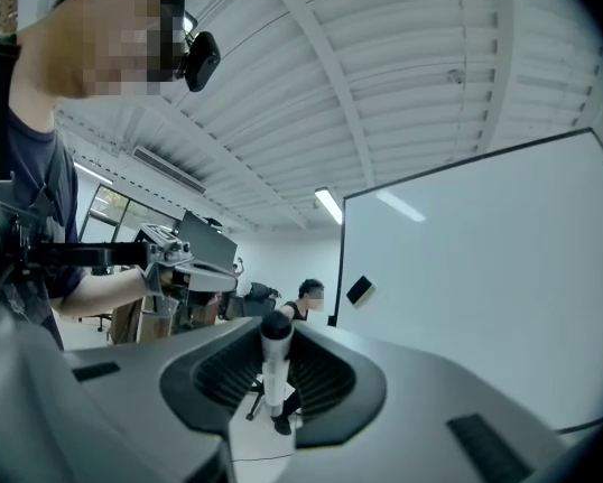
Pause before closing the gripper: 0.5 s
Can you tell if the spot at pixel <151, 205> is closer to the camera than the spot at pixel <332, 142>? Format: JSON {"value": false}
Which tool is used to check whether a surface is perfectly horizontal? A spirit level
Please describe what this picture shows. A wide-angle view from a gripper in a bright room with a white ceiling shows a large whiteboard on the right, a person wearing equipment close by on the left, and another person in the background.
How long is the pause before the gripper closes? 0.5 s
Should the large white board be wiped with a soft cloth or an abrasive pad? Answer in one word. Soft
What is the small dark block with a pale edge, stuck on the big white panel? Probably a board eraser
Between the spot at pixel <200, 256> and the spot at pixel <424, 148>, which is further from where the shot was taken? Format: JSON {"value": "spot at pixel <424, 148>"}
Quick one: depth of the marker at pixel <276, 364> (centimetres)? A rough figure will do. Format: JSON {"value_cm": 10}
Work out how far the spot at pixel <147, 231> is from the camera's viewpoint. Report lengths in centimetres. A rough figure will do. Format: JSON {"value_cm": 20}
